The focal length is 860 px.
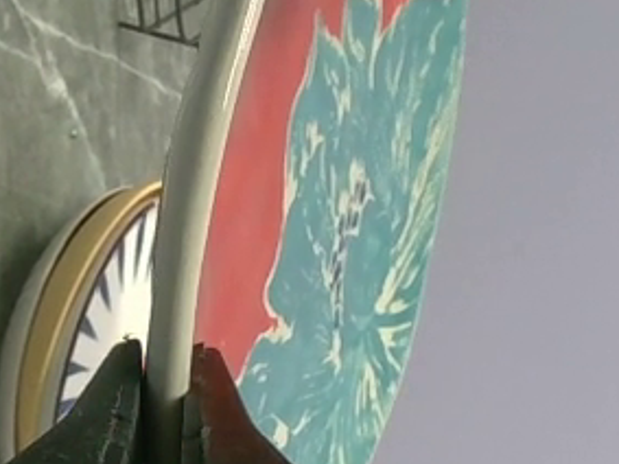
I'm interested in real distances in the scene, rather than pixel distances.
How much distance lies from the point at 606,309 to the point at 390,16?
46.6 centimetres

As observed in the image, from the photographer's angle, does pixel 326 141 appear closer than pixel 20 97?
Yes

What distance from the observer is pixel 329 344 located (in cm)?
26.3

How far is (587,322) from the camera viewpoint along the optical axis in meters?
0.663

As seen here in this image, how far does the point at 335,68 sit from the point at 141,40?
34.3 cm

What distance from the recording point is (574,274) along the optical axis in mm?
660

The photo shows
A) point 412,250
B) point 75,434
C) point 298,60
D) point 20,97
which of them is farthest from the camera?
point 20,97

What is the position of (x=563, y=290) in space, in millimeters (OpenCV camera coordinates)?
(185, 43, 664)

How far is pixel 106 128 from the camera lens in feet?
1.650

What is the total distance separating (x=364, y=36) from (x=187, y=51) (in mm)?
383

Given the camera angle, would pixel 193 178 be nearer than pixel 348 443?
Yes

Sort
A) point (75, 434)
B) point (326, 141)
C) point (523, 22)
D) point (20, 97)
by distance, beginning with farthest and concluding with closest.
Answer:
point (523, 22), point (20, 97), point (326, 141), point (75, 434)

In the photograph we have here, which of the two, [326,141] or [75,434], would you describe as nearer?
[75,434]

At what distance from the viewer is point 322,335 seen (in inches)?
9.98

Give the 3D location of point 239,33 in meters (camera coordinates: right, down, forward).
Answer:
(-0.009, -0.026, 0.114)

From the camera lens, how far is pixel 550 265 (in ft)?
2.178

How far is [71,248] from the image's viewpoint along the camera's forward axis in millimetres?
395

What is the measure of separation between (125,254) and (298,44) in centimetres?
27.3

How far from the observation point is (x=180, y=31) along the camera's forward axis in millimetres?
580

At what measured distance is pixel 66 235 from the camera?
1.328 feet

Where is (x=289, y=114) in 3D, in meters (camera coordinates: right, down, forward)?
(-0.005, -0.026, 0.191)

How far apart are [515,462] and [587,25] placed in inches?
13.16

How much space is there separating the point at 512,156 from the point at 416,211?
373mm
